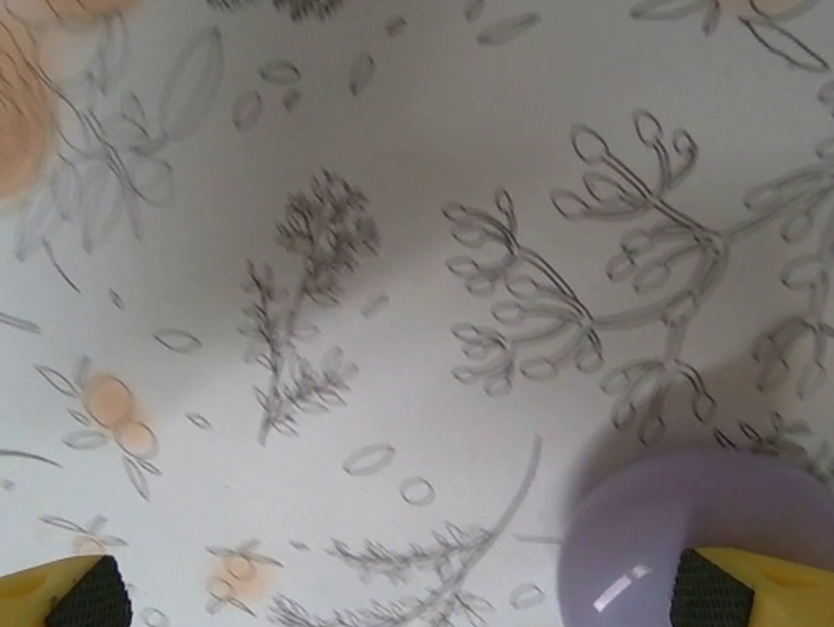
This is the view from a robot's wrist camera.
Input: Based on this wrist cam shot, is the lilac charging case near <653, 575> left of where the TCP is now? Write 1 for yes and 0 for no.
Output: 0
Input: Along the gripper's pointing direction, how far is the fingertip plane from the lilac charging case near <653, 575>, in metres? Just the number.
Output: 0.006
